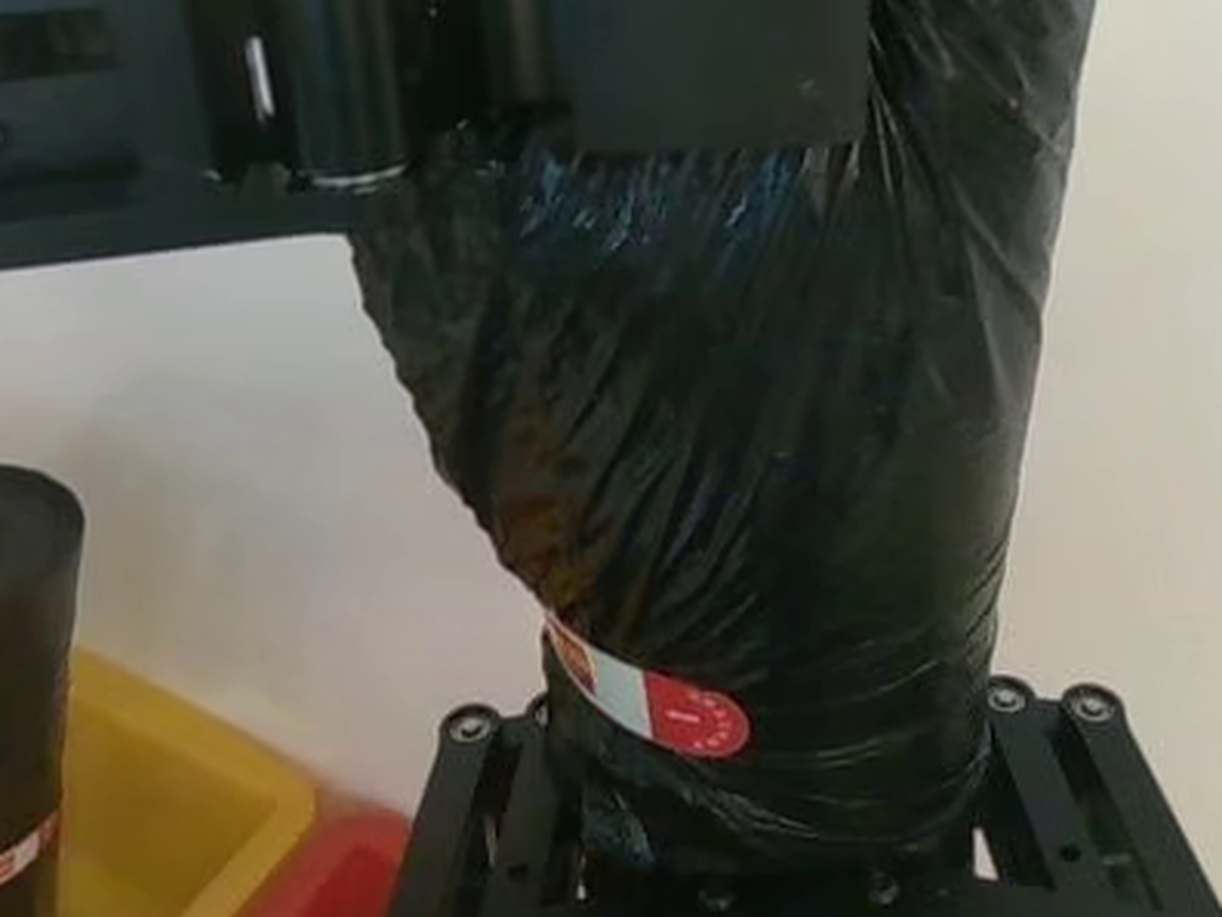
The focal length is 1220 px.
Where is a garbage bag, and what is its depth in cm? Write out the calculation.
Pixel: (724, 389)
Opposite edges: (358, 267), (1038, 338)
Size in pixels = √((1038 - 358)² + (338 - 267)²) = 684 px
Physical size ≈ 5.2 cm
Depth = focal length × physical size / size in pixels = 1220 × 5.2 / 684 = 9.3 cm
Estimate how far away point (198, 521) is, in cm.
32.8
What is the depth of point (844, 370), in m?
0.086
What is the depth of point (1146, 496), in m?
0.247
